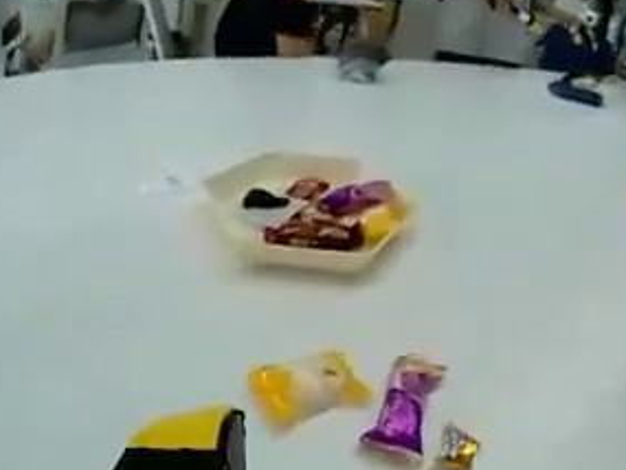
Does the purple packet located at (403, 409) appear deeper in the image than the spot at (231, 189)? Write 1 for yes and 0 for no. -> 0
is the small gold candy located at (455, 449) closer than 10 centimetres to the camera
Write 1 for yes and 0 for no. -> 0
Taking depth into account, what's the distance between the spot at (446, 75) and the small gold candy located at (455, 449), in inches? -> 44.8
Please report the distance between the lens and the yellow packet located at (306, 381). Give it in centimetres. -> 29.6
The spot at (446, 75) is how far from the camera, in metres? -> 1.200
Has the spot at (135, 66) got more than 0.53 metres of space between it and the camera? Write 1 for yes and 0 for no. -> 1
